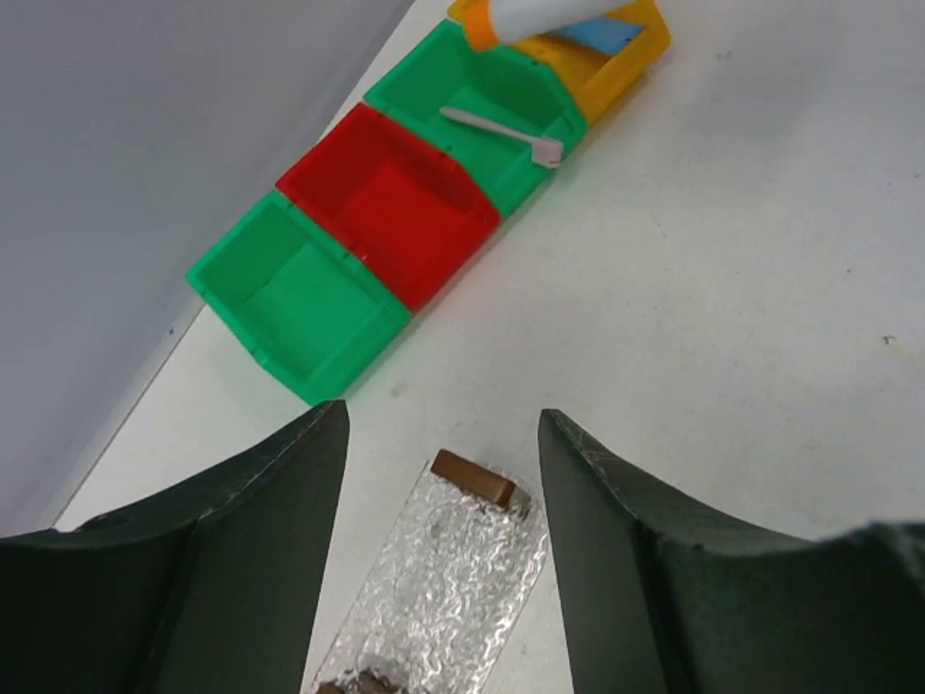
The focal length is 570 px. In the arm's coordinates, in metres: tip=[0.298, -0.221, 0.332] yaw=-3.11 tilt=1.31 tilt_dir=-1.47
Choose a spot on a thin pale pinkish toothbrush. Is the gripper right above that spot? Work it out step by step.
Thin pale pinkish toothbrush: pixel (547, 151)
Spot straight below the gripper: (567, 538)
Gap right in the picture ~ 0.009 m, after correcting for the viewing angle (in raw pixels, the point is left of the landing spot)
Gap up in the picture ~ 0.317 m
Picture right, in the arm's axes = (cos(yaw), sin(yaw)) = (cos(-3.11), sin(-3.11)) = (-1.000, -0.032)
Picture up, in the arm's axes = (-sin(yaw), cos(yaw)) = (0.032, -1.000)
Move = gap right * picture right + gap up * picture up = 0.009 * (-1.000, -0.032) + 0.317 * (0.032, -1.000) = (0.001, -0.317) m
New position = tip + move = (0.298, -0.221) + (0.001, -0.317) = (0.299, -0.538) m
Distance to move = sqrt(0.001**2 + (-0.317)**2) = 0.317 m
Lined up (within 0.02 m)? 0.317 >= 0.02, so no
